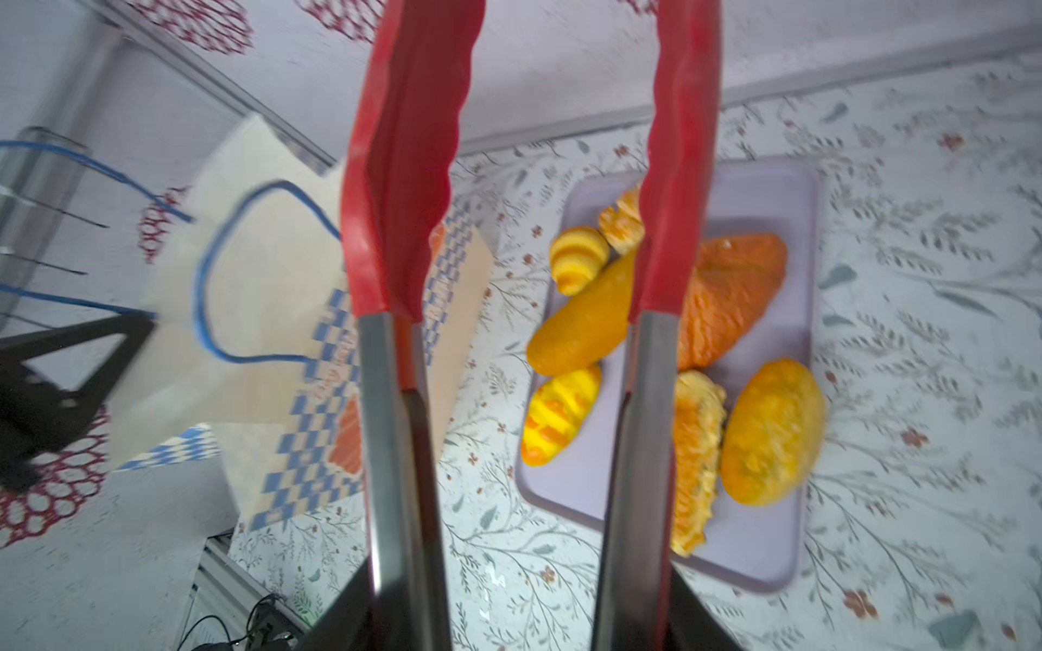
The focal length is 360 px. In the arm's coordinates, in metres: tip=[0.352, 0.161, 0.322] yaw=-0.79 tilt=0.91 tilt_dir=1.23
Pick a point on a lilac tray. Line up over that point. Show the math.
Lilac tray: pixel (765, 197)
Going straight down, the gripper lands at: (513, 524)
Gap right in the picture ≈ 0.125 m
Gap up in the picture ≈ 0.247 m
Picture right, in the arm's axes = (cos(yaw), sin(yaw)) = (cos(-0.79), sin(-0.79)) = (0.704, -0.710)
Picture up, in the arm's axes = (-sin(yaw), cos(yaw)) = (0.710, 0.704)
Move = gap right × picture right + gap up × picture up = 0.125 × (0.704, -0.710) + 0.247 × (0.710, 0.704) = (0.263, 0.085) m
Target = tip + move = (0.352, 0.161) + (0.263, 0.085) = (0.615, 0.246) m
Distance to move = √(0.263² + 0.085²) = 0.276 m
Lined up to begin with (within 0.02 m)? 0.276 ≥ 0.02, so no
